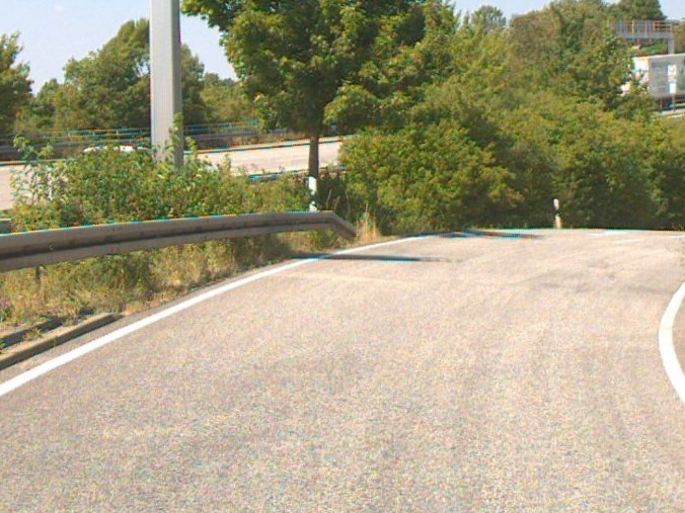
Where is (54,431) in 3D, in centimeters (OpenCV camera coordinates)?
(-159, 92, 907)

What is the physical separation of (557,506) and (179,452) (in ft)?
7.01

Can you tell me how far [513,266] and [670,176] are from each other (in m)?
40.7

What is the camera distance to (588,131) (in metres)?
53.7

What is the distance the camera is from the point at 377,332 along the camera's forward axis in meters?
14.8

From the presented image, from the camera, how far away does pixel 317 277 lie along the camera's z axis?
20863 mm

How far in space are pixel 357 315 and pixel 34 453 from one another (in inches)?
318

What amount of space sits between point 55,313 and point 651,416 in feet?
19.8

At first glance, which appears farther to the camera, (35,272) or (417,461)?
(35,272)

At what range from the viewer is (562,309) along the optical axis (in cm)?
1786

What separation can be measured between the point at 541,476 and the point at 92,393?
348 cm

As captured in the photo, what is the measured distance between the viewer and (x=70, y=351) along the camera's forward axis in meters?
12.6

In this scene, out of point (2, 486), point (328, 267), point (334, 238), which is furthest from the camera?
point (334, 238)

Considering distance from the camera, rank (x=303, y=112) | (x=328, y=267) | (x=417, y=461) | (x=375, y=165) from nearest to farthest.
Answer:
1. (x=417, y=461)
2. (x=328, y=267)
3. (x=303, y=112)
4. (x=375, y=165)

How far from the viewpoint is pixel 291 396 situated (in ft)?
34.9

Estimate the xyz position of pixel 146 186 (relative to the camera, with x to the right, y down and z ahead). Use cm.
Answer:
(-257, -87, 2136)

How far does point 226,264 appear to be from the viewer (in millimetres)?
21854

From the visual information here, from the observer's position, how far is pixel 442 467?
27.4ft

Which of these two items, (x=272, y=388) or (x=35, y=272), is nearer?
(x=272, y=388)

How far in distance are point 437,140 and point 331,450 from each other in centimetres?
3448

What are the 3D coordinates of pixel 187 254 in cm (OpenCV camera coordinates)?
(-193, -3, 2040)

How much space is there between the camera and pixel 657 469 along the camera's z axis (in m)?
8.42

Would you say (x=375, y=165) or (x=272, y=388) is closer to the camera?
(x=272, y=388)
